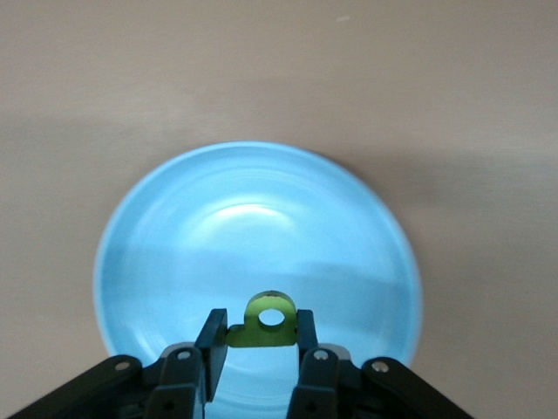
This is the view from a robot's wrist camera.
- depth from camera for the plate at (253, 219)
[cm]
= 21.7
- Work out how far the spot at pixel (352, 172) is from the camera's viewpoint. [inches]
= 8.3
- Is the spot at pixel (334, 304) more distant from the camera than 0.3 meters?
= Nope.
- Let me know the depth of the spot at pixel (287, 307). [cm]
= 14.7
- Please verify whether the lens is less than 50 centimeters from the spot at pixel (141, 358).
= Yep.
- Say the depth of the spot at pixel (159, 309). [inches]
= 9.1
